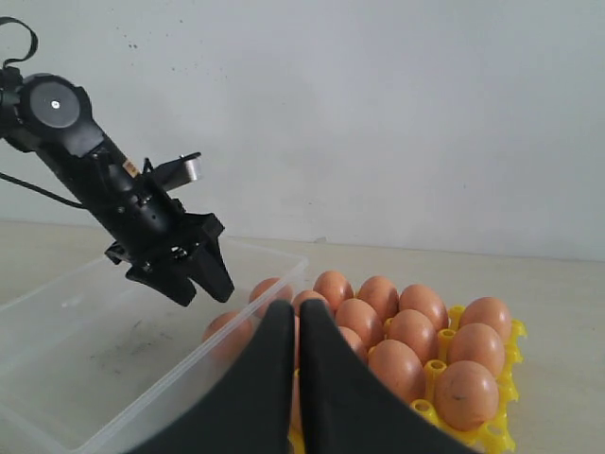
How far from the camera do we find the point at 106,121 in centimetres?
76.3

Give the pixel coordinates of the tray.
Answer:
(448,333)

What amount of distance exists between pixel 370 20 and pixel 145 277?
0.41 metres

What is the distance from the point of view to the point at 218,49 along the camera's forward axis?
2.166 ft

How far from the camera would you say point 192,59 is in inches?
26.65

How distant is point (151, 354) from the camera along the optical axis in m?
0.50

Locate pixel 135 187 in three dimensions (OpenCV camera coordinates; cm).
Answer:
(-13.8, -1.7, 39.0)

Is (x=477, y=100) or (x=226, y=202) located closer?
(x=477, y=100)

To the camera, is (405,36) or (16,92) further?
(405,36)

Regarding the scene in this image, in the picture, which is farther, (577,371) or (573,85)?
(573,85)

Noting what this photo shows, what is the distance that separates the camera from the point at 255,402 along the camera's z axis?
0.07 metres

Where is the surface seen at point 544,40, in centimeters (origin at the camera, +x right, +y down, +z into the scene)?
(28.2, -19.4, 54.5)

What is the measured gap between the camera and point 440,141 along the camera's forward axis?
0.62m

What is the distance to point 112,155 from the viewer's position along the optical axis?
382mm

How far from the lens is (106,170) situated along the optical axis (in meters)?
0.37

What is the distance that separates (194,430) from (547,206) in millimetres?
654

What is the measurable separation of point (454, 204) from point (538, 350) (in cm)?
23.8

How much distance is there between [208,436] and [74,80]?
31.62 inches
